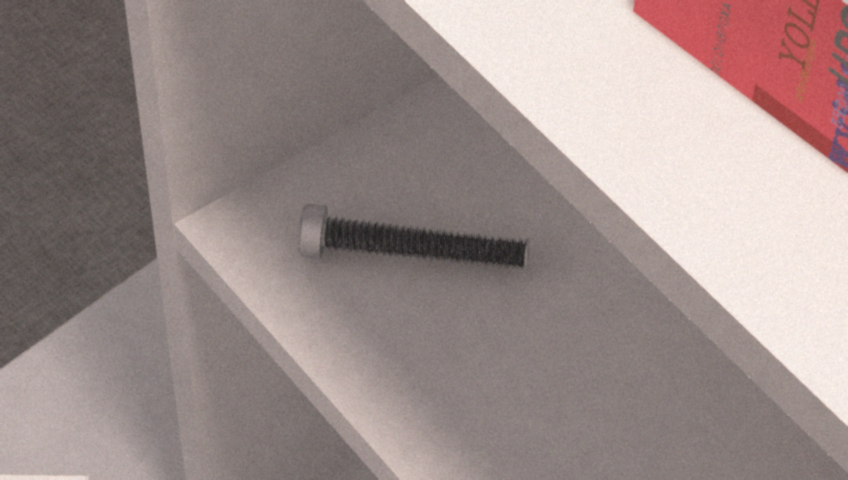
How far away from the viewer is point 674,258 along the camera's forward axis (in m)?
0.42

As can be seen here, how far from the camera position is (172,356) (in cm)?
72.7

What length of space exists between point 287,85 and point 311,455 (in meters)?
0.20

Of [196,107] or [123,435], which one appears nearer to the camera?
[196,107]

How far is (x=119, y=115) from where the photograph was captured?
2001 millimetres

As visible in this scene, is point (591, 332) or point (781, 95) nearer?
point (781, 95)

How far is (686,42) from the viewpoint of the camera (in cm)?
45.2

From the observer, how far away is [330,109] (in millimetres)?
673

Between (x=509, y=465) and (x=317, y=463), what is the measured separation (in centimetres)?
21.6

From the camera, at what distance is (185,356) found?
715mm

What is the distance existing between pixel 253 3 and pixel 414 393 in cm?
11.6

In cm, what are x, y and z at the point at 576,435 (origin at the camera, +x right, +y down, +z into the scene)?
(4.2, 5.4, 61.7)

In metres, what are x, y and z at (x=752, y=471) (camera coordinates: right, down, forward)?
(0.089, 0.063, 0.611)

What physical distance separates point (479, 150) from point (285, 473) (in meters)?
0.18

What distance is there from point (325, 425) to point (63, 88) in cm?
126.8

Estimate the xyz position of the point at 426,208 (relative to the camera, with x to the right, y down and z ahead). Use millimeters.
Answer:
(1, -9, 665)

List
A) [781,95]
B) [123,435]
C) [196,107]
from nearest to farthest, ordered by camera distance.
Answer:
[781,95] → [196,107] → [123,435]

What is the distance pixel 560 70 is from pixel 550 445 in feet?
0.61

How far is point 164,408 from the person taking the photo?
856mm

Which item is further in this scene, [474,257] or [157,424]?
[157,424]

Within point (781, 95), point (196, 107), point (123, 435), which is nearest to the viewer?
point (781, 95)

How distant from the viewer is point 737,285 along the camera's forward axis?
16.48 inches

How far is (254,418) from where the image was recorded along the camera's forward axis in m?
0.77
